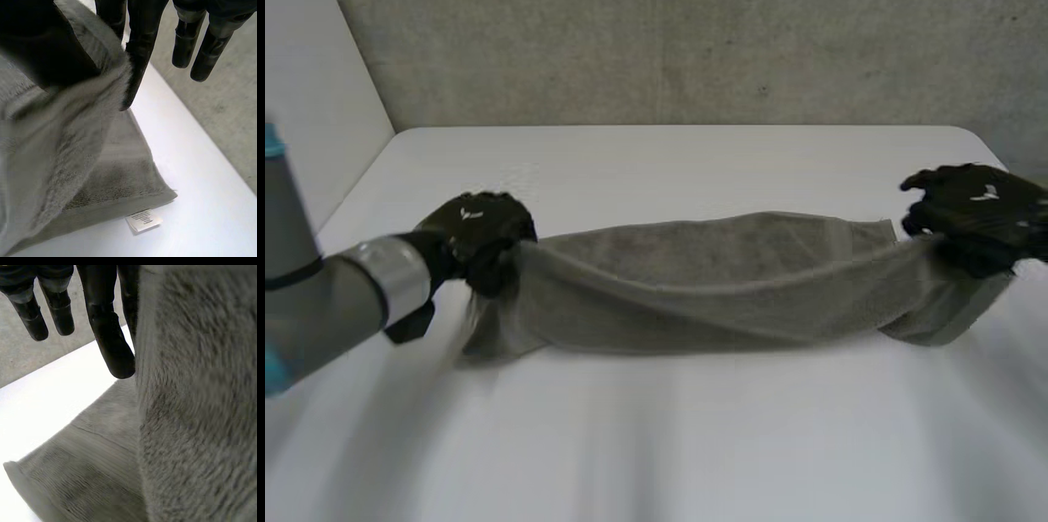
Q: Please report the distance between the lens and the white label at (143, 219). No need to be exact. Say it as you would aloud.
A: three hundred forty-four millimetres
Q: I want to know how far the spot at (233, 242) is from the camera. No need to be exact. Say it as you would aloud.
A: four hundred five millimetres
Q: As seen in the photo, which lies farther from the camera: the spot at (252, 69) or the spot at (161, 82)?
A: the spot at (161, 82)
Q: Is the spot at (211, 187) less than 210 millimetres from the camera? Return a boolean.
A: false
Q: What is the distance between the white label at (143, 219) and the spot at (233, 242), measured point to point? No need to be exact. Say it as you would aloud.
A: one hundred ninety-four millimetres
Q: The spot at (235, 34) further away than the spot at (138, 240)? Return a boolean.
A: true
